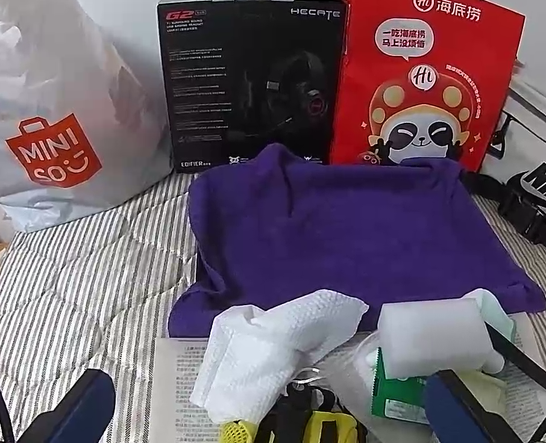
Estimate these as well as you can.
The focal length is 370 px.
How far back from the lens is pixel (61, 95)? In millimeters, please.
294 mm.
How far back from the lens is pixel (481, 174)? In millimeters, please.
494 mm.
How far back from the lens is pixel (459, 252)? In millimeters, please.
395 mm.
